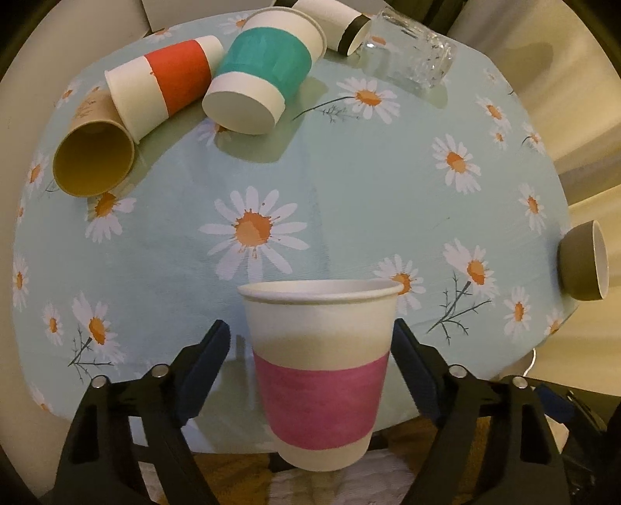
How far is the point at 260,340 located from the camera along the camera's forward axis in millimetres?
84

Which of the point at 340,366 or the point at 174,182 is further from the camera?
the point at 174,182

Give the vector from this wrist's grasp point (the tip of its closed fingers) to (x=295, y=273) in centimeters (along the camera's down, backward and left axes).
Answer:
(-2.7, -1.6, 1.0)

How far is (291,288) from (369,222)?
2.78 inches

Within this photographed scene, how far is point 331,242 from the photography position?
0.152m

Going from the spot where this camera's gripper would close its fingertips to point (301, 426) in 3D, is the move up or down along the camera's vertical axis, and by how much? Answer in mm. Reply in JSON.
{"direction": "down", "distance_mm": 32}

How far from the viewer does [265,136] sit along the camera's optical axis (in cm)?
15.9

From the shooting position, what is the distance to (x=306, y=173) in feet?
0.516

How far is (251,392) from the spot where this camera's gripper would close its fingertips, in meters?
0.062

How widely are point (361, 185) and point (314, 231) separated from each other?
0.048 metres

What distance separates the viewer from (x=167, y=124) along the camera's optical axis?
15.2 centimetres

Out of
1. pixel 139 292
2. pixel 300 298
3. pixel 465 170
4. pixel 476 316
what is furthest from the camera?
pixel 465 170

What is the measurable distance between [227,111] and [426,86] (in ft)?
0.673

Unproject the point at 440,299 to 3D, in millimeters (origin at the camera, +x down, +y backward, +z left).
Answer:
(28, -155, -93)

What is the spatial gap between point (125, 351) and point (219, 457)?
10.3 centimetres

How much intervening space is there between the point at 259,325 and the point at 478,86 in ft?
1.298

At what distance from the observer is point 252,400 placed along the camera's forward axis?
131 millimetres

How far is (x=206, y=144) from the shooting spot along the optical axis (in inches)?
6.03

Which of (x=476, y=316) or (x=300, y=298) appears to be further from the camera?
(x=476, y=316)

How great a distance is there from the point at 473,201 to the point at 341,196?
124 mm

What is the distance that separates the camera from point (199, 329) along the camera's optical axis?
0.442 ft

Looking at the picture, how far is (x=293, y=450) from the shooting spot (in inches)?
3.30

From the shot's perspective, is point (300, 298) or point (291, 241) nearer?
point (300, 298)

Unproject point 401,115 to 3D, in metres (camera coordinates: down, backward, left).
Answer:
(-0.131, -0.177, -0.081)

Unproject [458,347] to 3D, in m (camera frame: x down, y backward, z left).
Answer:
(0.067, -0.151, -0.113)

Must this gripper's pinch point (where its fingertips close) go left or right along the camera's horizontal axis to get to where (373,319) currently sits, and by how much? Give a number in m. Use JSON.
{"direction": "right", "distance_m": 0.021}

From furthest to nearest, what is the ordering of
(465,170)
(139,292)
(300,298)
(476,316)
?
(465,170) → (476,316) → (139,292) → (300,298)
